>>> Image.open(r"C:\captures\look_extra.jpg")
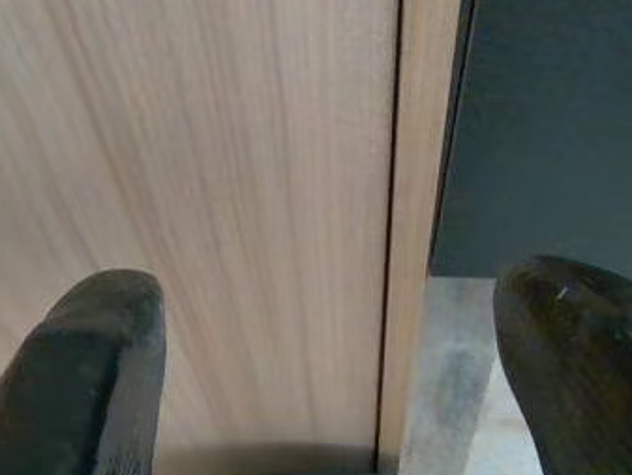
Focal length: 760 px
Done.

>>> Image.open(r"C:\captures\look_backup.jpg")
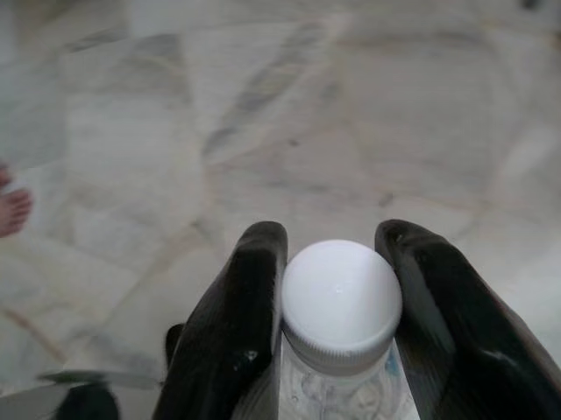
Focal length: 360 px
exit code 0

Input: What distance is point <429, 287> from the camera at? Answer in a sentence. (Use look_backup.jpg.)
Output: The camera is 6.4 cm from point <429, 287>.
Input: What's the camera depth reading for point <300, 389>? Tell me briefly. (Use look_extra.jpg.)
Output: Roughly 48.0 cm.
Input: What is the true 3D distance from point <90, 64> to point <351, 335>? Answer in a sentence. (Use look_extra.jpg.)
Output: I get 22.1 cm.
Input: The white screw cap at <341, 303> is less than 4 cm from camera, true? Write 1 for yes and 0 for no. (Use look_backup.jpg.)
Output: 0
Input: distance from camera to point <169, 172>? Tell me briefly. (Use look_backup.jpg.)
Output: Roughly 81.7 cm.
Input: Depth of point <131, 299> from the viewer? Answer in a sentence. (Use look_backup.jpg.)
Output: That's 76.4 cm.
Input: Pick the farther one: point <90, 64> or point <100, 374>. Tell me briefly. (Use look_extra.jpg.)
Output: point <90, 64>
